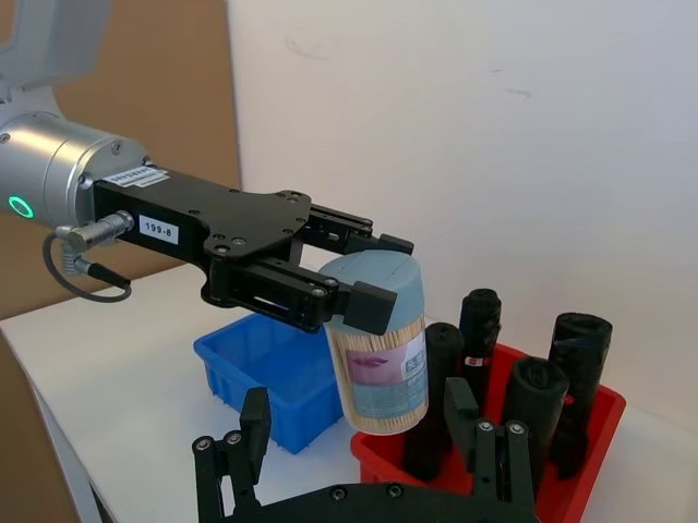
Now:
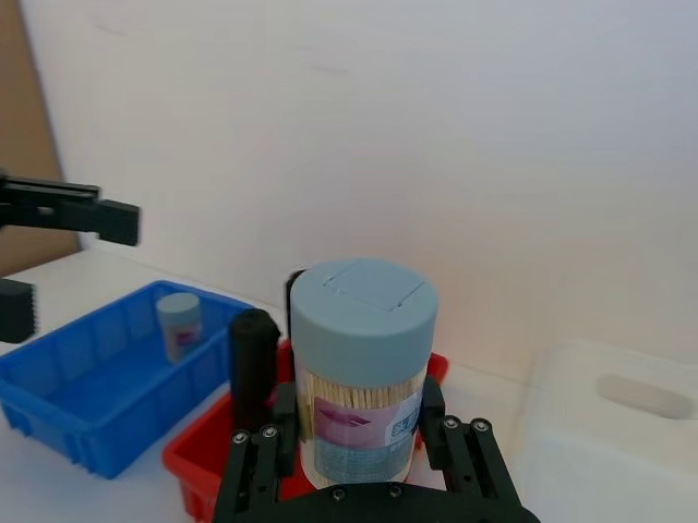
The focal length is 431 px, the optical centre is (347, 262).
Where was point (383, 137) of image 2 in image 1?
[568, 162]
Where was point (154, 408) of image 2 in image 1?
[332, 398]
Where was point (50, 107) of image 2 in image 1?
[240, 118]
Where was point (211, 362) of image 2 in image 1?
hidden
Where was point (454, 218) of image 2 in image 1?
[642, 250]
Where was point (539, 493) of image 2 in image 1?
out of view
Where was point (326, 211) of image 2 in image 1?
[494, 230]
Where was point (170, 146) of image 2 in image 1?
[343, 157]
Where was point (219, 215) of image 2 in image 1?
[381, 223]
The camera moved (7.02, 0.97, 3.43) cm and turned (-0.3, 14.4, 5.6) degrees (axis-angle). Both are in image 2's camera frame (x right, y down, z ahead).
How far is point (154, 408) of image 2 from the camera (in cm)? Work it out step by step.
Match in image 1: (332, 398)
Lens distortion: small
Corrected for the turn = (332, 398) rotated by (0.3, -14.4, -5.6) degrees = (235, 407)
Shift in x = 235 - 154 = 81 px
Pixels from centre = 235 - 347 = -112 px
Depth = (focal length * move right - pixels from centre * move ahead) / shift = (431 * 7.02 - (-112) * 3.43) / 81 = (3025.62 - (-384.16)) / 81 = 3409.78 / 81 = 42.1 cm
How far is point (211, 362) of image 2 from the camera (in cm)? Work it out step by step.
Match in image 1: hidden, so can't triangulate
Estimated depth: about 48.3 cm
